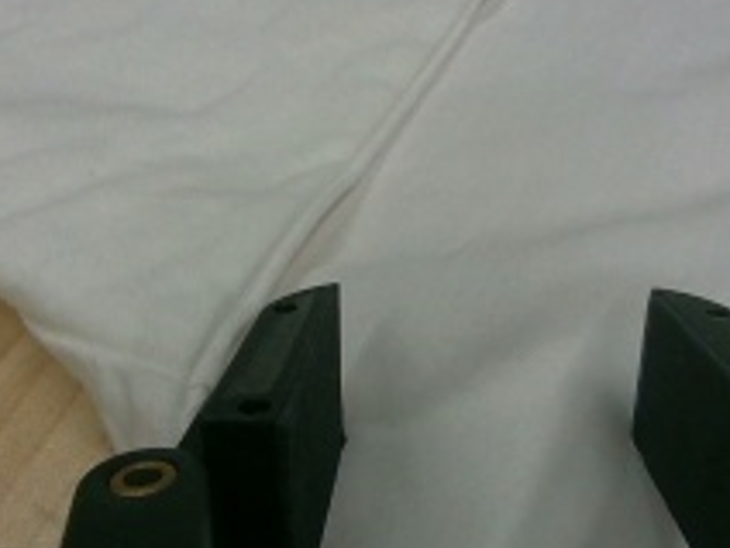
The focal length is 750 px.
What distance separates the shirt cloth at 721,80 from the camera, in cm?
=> Depth: 14.7 cm.
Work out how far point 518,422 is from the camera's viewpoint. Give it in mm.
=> Approximately 104 mm.
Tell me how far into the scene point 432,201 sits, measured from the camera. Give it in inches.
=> Estimated at 5.3 in.
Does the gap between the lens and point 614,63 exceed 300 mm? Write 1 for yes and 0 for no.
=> 0
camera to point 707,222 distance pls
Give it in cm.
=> The depth is 12.8 cm.
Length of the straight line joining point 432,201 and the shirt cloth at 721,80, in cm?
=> approx 6.6 cm
